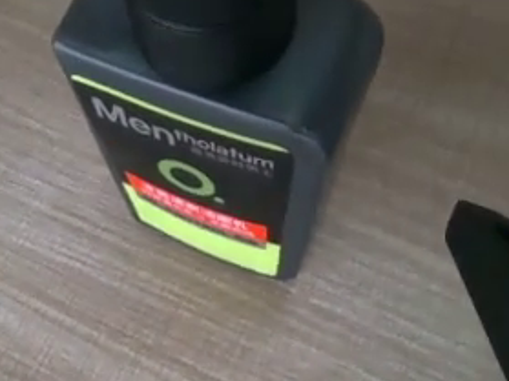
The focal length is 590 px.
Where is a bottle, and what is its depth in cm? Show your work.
Position in the image: (216, 79)
Edge pixels: (63, 18), (345, 128)
Span in pixels = sqrt((345 - 63)^2 + (128 - 18)^2) = 303 px
Actual span ≈ 6.0 cm
Depth = focal length * actual span / span in pixels = 590 * 6.0 / 303 = 11.7 cm
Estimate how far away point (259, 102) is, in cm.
11.1
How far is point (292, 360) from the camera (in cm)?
19.2
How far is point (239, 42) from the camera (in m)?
0.102
